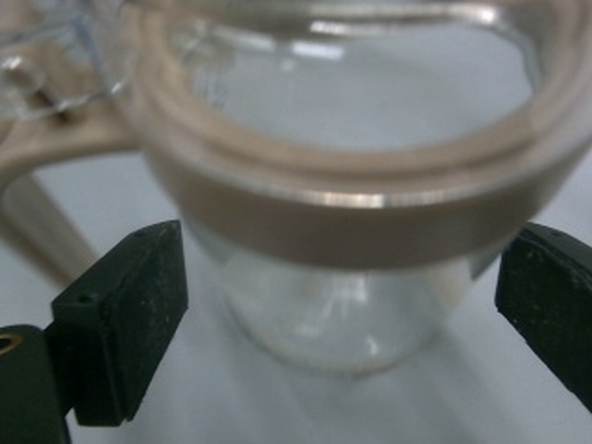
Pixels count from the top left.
Prompt: The surface at column 4, row 298 is how far from the camera?
Response: 14.5 centimetres

Prompt: nearer the camera? the surface at column 470, row 283 or the surface at column 572, row 28
Response: The surface at column 470, row 283

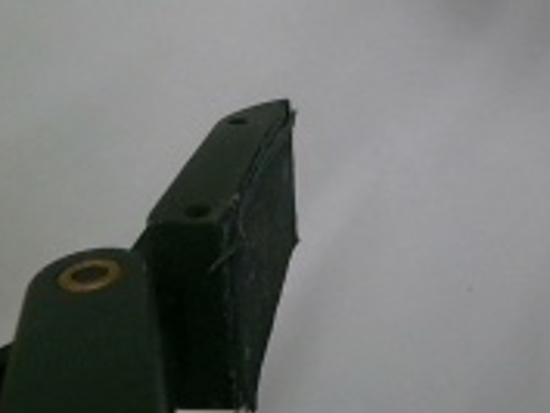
Prompt: The surface at column 293, row 94 is how far from the camera?
Response: 19.0 centimetres

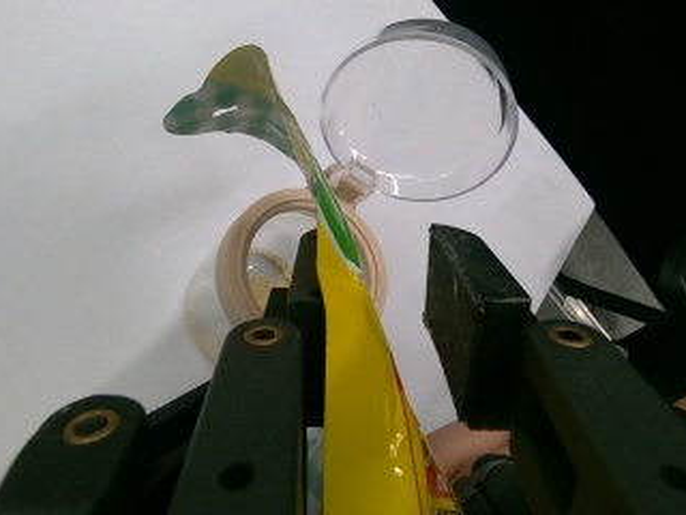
Prompt: The surface at column 401, row 121 is how far from the camera?
Response: 20.1 centimetres

